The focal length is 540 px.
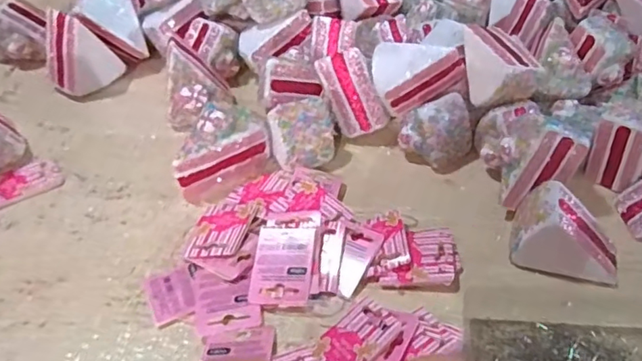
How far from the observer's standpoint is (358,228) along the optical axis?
48.4cm

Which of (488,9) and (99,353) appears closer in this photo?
(99,353)

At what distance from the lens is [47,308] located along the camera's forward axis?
0.475 metres

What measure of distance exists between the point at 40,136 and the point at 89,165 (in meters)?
0.077

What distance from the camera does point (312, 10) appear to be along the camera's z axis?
0.670m

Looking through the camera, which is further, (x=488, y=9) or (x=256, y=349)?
(x=488, y=9)

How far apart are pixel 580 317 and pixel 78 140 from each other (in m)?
0.529

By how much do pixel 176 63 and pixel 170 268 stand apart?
0.715ft

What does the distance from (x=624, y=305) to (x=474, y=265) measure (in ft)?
0.422

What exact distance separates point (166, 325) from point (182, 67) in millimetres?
267

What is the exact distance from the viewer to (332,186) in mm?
528

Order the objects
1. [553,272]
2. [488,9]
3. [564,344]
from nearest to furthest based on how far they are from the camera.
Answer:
[564,344], [553,272], [488,9]

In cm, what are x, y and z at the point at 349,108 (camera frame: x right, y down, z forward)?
(3.3, -7.7, 57.4)

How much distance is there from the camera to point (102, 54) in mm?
677

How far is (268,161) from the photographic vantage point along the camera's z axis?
1.897 feet

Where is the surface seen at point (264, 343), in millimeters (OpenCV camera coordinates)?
(-37, 119, 426)

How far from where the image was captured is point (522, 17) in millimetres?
657

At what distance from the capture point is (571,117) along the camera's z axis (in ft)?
1.663

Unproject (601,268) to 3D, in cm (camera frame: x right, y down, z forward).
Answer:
(23.2, 7.4, 42.0)

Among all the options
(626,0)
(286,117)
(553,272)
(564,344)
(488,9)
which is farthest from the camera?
(488,9)

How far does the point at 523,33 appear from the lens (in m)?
0.661

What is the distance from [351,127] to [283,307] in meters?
0.215

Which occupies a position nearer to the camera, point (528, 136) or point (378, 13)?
point (528, 136)
